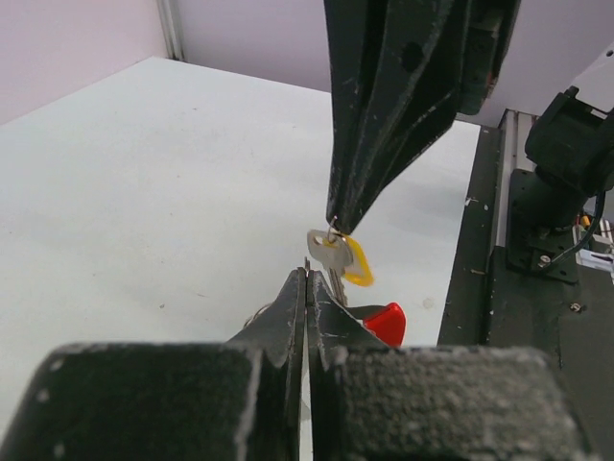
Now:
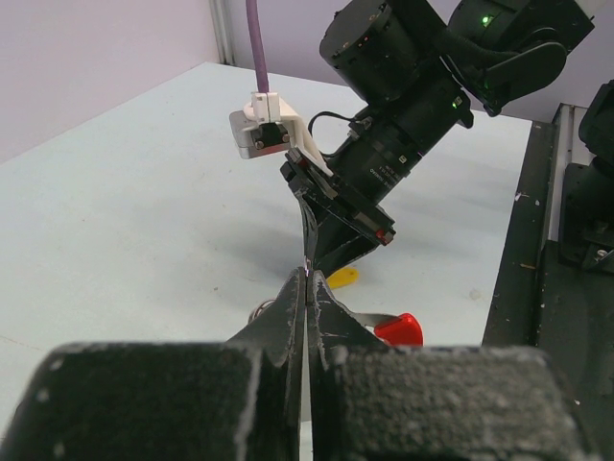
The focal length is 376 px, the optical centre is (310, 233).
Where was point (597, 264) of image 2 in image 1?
[541, 270]
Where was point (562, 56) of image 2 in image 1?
moved
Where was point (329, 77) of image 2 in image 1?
[283, 76]
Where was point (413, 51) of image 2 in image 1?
moved
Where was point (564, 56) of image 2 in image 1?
moved
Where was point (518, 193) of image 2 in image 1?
[468, 198]
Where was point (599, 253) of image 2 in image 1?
[542, 258]
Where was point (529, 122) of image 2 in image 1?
[477, 127]
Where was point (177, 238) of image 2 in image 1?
[119, 251]
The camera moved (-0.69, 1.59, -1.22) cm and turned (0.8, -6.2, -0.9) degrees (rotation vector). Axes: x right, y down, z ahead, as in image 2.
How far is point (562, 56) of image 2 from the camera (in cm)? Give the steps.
In image 1: it moved, so can't triangulate
Estimated depth ≈ 23.9 cm
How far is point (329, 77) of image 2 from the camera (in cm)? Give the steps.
In image 1: (283, 76)
Lens distortion: small
Corrected for the turn = (283, 76) rotated by (-0.8, 6.2, 0.9) degrees = (326, 82)
Disparity in y = 82 − 77 = 5 px, too small to triangulate
Estimated depth ≈ 82.4 cm
